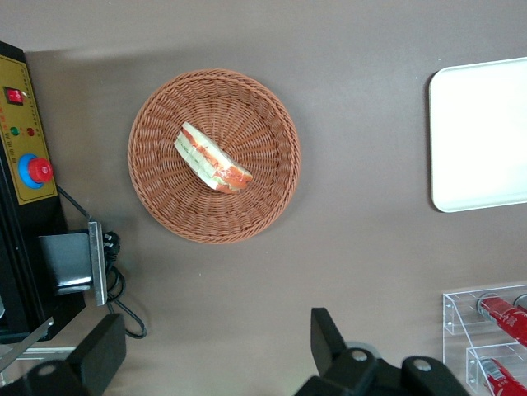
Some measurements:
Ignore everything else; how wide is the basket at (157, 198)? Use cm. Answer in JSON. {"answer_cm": 29.4}
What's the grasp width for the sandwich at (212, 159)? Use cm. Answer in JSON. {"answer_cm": 5.3}
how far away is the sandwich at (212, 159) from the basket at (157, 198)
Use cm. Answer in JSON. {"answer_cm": 15.1}
